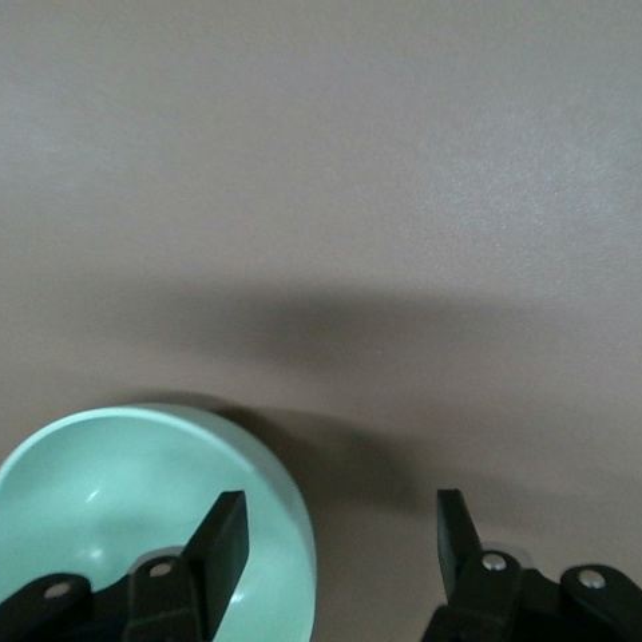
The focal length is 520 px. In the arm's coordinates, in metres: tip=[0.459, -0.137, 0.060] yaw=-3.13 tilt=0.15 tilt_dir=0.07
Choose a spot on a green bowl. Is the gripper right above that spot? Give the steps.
Green bowl: at (141, 515)
Spot straight below the gripper: (371, 439)
Gap right in the picture: about -0.108 m
Gap up in the picture: about -0.038 m
Picture right, in the arm's axes = (cos(yaw), sin(yaw)) = (cos(-3.13), sin(-3.13)) = (-1.000, -0.012)
Picture up, in the arm's axes = (-sin(yaw), cos(yaw)) = (0.012, -1.000)
Move = gap right * picture right + gap up * picture up = -0.108 * (-1.000, -0.012) + (-0.038) * (0.012, -1.000) = (0.108, 0.039) m
Target = tip + move = (0.459, -0.137) + (0.108, 0.039) = (0.567, -0.098) m
Length of the move = sqrt(0.108^2 + 0.039^2) = 0.115 m
Lined up (within 0.02 m)? 0.115 >= 0.02, so no
